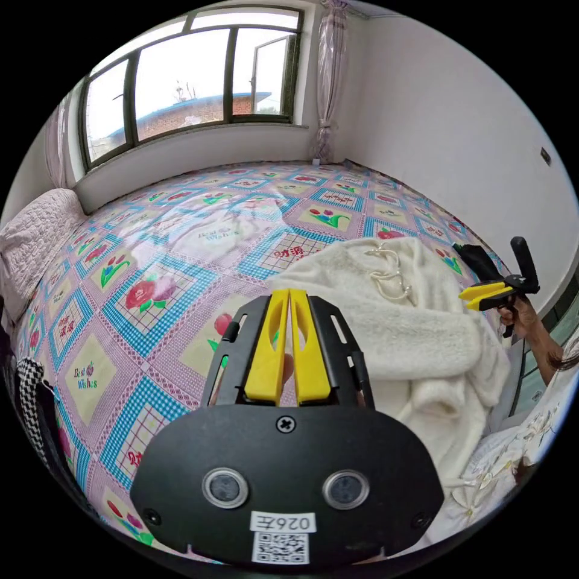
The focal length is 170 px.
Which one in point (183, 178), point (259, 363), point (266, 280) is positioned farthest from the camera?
point (183, 178)

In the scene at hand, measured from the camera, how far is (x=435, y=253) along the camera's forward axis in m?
0.487

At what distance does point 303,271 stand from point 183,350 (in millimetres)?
259

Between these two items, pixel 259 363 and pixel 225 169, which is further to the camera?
pixel 225 169

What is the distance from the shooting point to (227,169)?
1.054m

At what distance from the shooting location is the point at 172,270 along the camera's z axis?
1.129 feet

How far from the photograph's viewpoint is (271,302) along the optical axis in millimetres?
109

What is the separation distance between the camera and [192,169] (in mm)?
1055

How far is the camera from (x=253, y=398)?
0.061m

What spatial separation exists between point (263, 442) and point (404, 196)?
1.456 m

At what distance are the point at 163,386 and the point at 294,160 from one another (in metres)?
1.823

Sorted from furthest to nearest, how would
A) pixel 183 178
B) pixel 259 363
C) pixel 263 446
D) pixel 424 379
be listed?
pixel 183 178, pixel 424 379, pixel 259 363, pixel 263 446

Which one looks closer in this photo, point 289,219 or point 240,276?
point 240,276

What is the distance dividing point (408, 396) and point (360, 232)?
18.81 inches

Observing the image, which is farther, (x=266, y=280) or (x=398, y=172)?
(x=398, y=172)

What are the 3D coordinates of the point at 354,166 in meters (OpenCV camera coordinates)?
(0.647, -1.340, 1.394)

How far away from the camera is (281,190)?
70.9 centimetres

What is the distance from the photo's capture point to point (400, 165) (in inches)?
40.29

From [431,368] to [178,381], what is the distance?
37.6cm

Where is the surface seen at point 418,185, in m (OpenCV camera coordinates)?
(1.034, -0.901, 0.986)

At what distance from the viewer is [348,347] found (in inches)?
3.15

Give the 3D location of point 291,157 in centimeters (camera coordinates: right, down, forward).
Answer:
(-1.7, -128.4, 128.1)

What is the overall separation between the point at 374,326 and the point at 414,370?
90 millimetres
